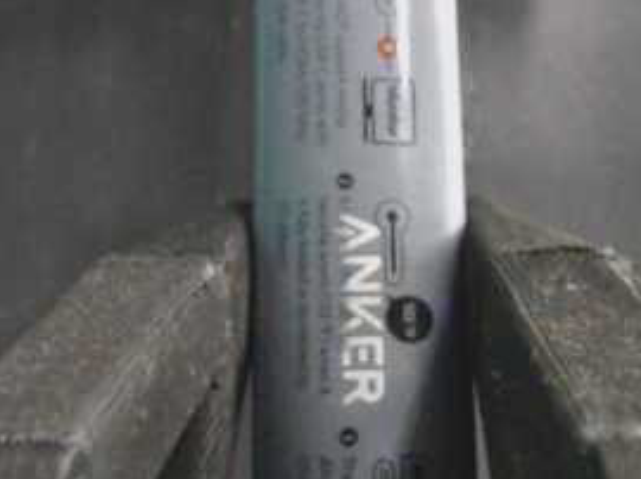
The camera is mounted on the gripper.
<question>How far does the camera sit from pixel (452, 382), in cm?</question>
<answer>14.8 cm.</answer>
<question>Of the two, pixel (471, 335) and pixel (77, 93), which one is farther back?</question>
<answer>Pixel (77, 93).</answer>
<question>Report the point-to-point distance between pixel (77, 93) and pixel (523, 186). Use cm.</question>
<answer>6.4 cm.</answer>
